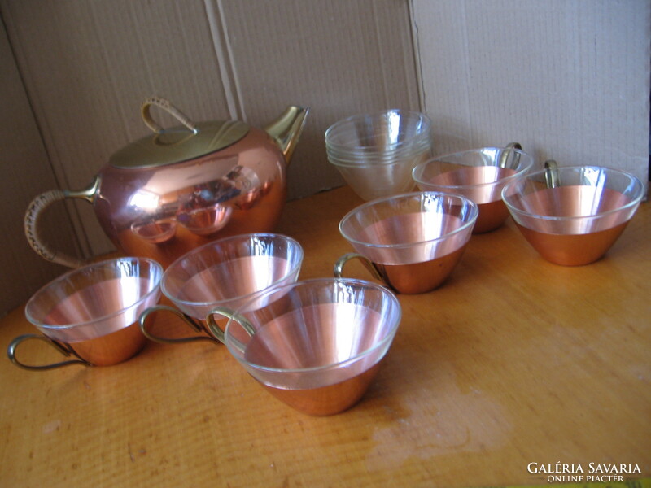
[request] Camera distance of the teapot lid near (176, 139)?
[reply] Around 75.4 centimeters.
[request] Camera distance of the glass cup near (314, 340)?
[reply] Around 63.2 centimeters.
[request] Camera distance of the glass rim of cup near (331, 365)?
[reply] Around 56.5 centimeters.
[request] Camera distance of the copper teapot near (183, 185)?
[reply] Around 72.3 centimeters.
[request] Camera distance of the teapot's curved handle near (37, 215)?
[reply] Around 72.9 centimeters.
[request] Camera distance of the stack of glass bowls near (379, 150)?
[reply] Around 81.9 centimeters.
